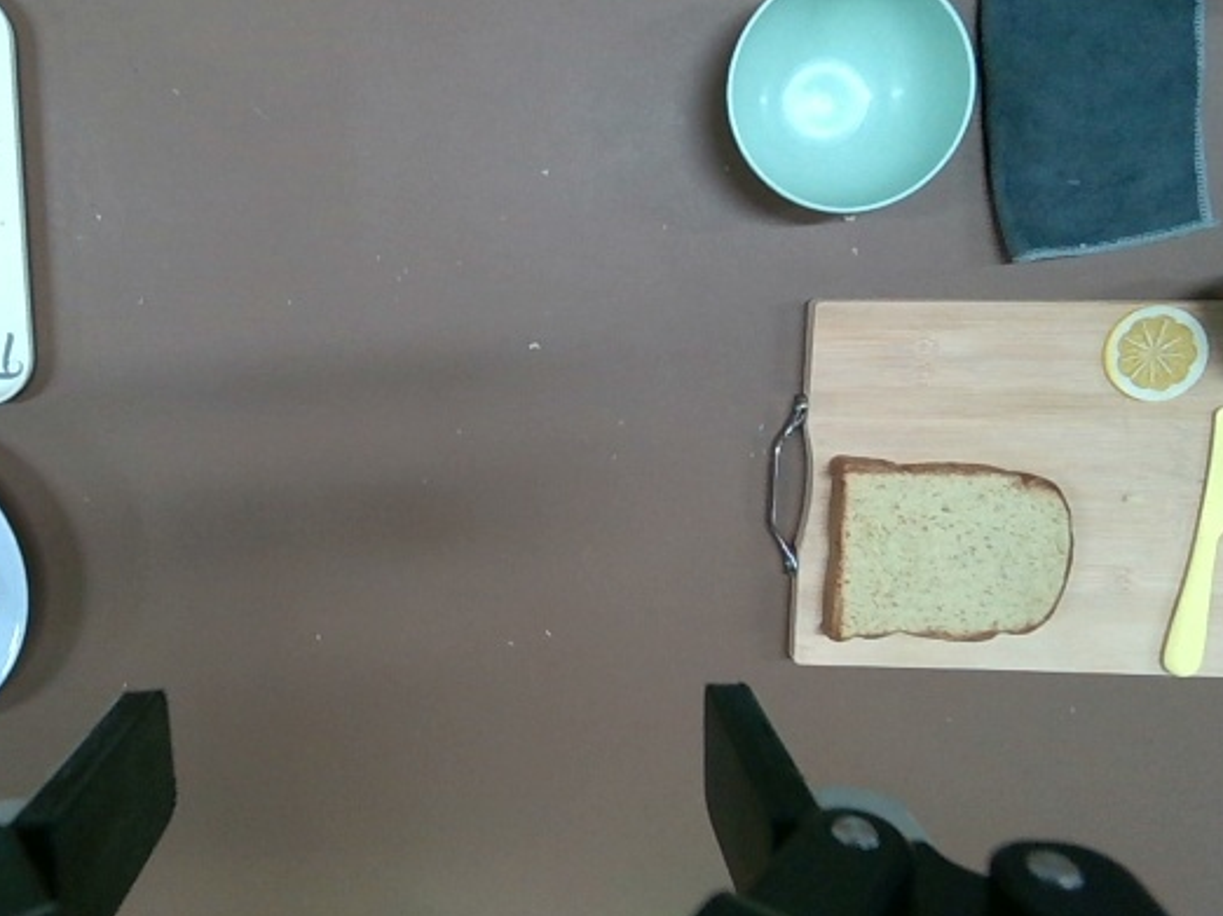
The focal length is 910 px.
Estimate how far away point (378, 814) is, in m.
0.632
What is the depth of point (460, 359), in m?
0.579
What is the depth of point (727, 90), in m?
0.544
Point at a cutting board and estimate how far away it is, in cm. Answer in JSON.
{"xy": [912, 380], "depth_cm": 55.7}
